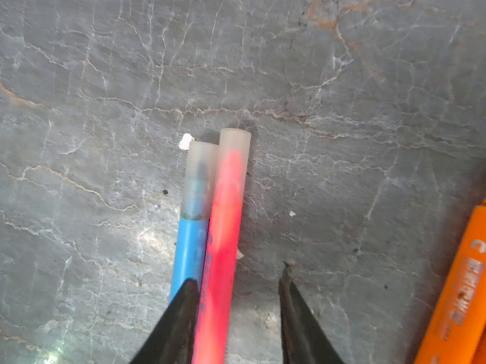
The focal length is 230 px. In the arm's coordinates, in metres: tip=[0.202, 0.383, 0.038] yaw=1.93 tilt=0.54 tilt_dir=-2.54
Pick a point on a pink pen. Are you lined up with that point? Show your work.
Pink pen: at (212, 324)
Going straight down, the gripper lands at: (237, 274)
Gap right in the image ≈ -0.011 m
Gap up in the image ≈ -0.021 m
Image right, in the arm's axes = (cos(yaw), sin(yaw)) = (cos(1.93), sin(1.93)) = (-0.352, 0.936)
Image up, in the arm's axes = (-sin(yaw), cos(yaw)) = (-0.936, -0.352)
Move = gap right × image right + gap up × image up = -0.011 × (-0.352, 0.936) + (-0.021) × (-0.936, -0.352) = (0.024, -0.003) m
Goal = tip + move = (0.202, 0.383) + (0.024, -0.003) = (0.226, 0.380) m
Length of the move = √(0.024² + (-0.003)²) = 0.024 m
Lined up (within 0.02 m)? 0.024 ≥ 0.02, so no
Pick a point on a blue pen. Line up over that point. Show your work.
Blue pen: at (203, 151)
Going straight down, the gripper lands at: (237, 274)
Gap right in the image ≈ -0.016 m
Gap up in the image ≈ 0.055 m
Image right, in the arm's axes = (cos(yaw), sin(yaw)) = (cos(1.93), sin(1.93)) = (-0.352, 0.936)
Image up, in the arm's axes = (-sin(yaw), cos(yaw)) = (-0.936, -0.352)
Move = gap right × image right + gap up × image up = -0.016 × (-0.352, 0.936) + 0.055 × (-0.936, -0.352) = (-0.046, -0.034) m
Goal = tip + move = (0.202, 0.383) + (-0.046, -0.034) = (0.156, 0.349) m
Length of the move = √((-0.046)² + (-0.034)²) = 0.057 m
Lined up before the move (within 0.02 m)? 0.057 ≥ 0.02, so no
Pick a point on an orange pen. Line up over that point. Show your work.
Orange pen: at (474, 281)
Going straight down, the gripper lands at: (237, 274)
Gap right in the image ≈ 0.103 m
Gap up in the image ≈ 0.001 m
Image right, in the arm's axes = (cos(yaw), sin(yaw)) = (cos(1.93), sin(1.93)) = (-0.352, 0.936)
Image up, in the arm's axes = (-sin(yaw), cos(yaw)) = (-0.936, -0.352)
Move = gap right × image right + gap up × image up = 0.103 × (-0.352, 0.936) + 0.001 × (-0.936, -0.352) = (-0.037, 0.096) m
Goal = tip + move = (0.202, 0.383) + (-0.037, 0.096) = (0.165, 0.479) m
Length of the move = √((-0.037)² + 0.096²) = 0.103 m
Lined up before the move (within 0.02 m)? 0.103 ≥ 0.02, so no
